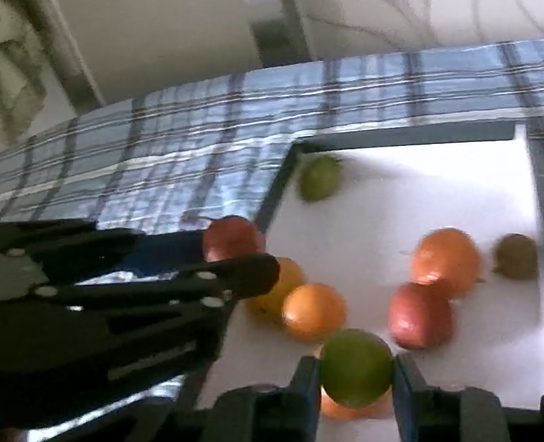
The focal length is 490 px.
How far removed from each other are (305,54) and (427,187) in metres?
0.374

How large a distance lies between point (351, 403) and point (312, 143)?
0.264 metres

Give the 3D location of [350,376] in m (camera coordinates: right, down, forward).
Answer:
(0.021, 0.043, 0.131)

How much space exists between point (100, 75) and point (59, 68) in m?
0.072

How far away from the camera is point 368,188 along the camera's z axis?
35.7 cm

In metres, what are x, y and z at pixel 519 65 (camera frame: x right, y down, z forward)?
(0.239, -0.158, 0.430)

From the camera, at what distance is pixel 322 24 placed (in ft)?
2.100

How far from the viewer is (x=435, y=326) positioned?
22.1cm

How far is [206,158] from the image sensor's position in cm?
48.2

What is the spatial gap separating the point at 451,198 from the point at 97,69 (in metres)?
0.594

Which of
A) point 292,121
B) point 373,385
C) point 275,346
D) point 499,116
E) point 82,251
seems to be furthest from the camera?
point 292,121

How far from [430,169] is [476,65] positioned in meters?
0.189

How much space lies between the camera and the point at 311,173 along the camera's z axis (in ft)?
1.204

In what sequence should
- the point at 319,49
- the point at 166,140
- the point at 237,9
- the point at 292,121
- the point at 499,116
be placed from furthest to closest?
1. the point at 319,49
2. the point at 237,9
3. the point at 166,140
4. the point at 292,121
5. the point at 499,116

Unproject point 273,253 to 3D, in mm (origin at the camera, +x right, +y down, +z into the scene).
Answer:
(1, 21, 322)

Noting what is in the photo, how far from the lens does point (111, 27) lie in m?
0.654

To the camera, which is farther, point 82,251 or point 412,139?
point 412,139

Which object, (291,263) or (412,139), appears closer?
(291,263)

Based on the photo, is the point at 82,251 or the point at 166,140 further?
the point at 166,140

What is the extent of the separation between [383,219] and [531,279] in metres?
0.112

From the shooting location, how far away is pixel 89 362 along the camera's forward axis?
0.407 feet

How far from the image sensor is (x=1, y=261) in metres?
0.173

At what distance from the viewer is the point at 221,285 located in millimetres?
183
